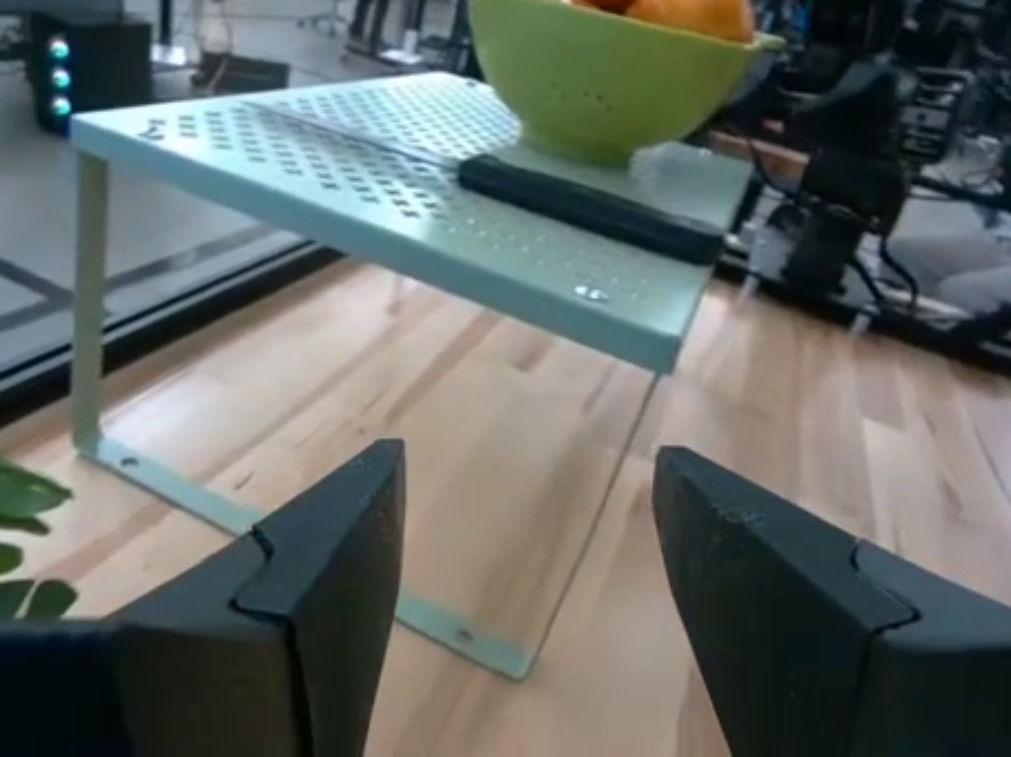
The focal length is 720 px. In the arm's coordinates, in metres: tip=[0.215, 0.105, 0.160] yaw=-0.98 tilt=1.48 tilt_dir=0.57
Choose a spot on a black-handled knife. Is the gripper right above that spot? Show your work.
Black-handled knife: pixel (586, 201)
Spot straight below the gripper: below the image
Error right in the image ≈ 0.032 m
Error up in the image ≈ 0.180 m
Image right, in the arm's axes = (cos(yaw), sin(yaw)) = (cos(-0.98), sin(-0.98)) = (0.557, -0.830)
Image up, in the arm's axes = (-sin(yaw), cos(yaw)) = (0.830, 0.557)
Move = error right × image right + error up × image up = 0.032 × (0.557, -0.830) + 0.180 × (0.830, 0.557) = (0.167, 0.074) m
New position = tip + move = (0.215, 0.105) + (0.167, 0.074) = (0.382, 0.179) m
Distance to move = √(0.167² + 0.074²) = 0.183 m
Lined up (within 0.02 m)? 0.183 ≥ 0.02, so no
